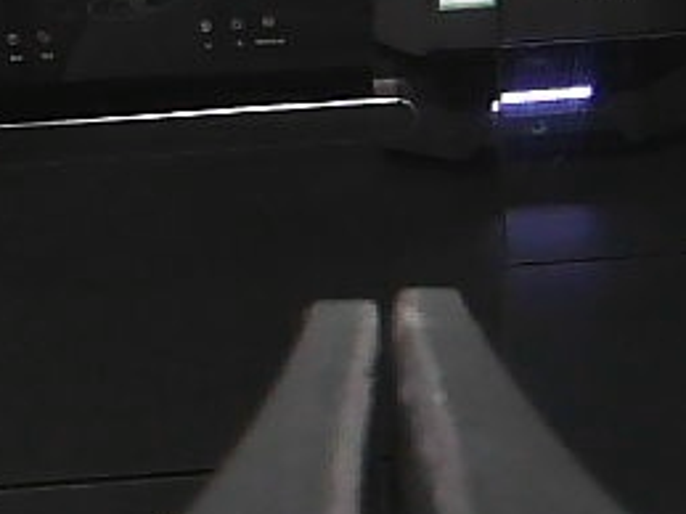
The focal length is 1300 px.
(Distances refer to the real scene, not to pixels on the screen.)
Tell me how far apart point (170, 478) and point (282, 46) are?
17.10 inches

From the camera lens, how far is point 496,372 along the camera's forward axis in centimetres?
10.3

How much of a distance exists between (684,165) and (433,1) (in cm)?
25.7

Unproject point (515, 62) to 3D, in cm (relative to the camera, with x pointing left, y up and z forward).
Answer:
(-13.7, 15.3, 104.2)

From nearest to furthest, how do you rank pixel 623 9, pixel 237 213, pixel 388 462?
pixel 388 462
pixel 623 9
pixel 237 213

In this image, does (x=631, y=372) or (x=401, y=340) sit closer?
(x=401, y=340)

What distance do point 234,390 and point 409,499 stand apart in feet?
3.601

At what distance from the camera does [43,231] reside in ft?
3.633

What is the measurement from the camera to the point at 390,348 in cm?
11.1

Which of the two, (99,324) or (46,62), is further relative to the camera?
(99,324)

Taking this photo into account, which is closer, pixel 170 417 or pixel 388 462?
pixel 388 462

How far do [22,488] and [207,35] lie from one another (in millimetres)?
472

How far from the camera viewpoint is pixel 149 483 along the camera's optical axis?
125.2cm

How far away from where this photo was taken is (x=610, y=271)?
114.6cm

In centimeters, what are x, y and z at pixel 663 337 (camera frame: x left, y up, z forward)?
(-28.0, -7.0, 118.2)

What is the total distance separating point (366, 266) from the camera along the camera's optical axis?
1.136 metres

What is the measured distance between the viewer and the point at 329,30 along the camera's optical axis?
1.027m

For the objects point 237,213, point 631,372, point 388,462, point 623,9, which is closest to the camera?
point 388,462

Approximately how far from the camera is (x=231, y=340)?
117.2cm

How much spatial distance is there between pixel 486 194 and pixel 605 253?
11.8 cm

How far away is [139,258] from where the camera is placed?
112.4cm

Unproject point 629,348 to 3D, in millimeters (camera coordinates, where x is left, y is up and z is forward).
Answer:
(-251, -79, 1187)

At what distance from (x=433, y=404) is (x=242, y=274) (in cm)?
104.0
